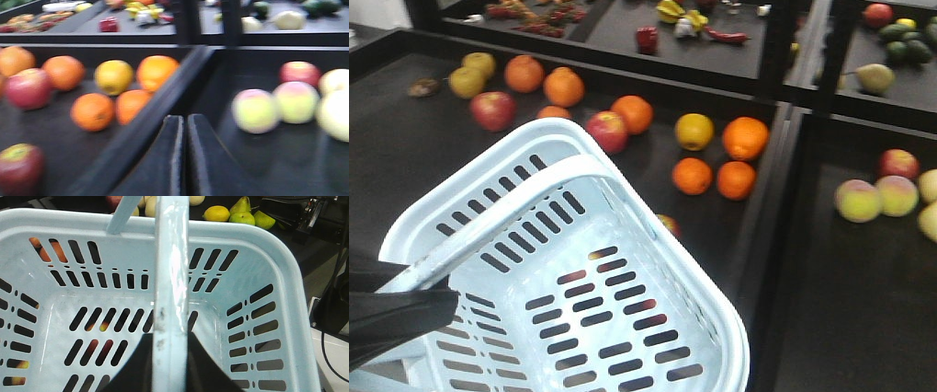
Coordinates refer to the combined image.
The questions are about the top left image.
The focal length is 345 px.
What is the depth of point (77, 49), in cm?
101.7
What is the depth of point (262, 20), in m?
1.273
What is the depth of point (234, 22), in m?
0.849
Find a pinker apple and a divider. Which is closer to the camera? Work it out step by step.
Pinker apple: at (27, 89), depth: about 77.4 cm
Divider: at (139, 129), depth: about 54.9 cm
Comparison: 54.9 < 77.4
Closer: divider
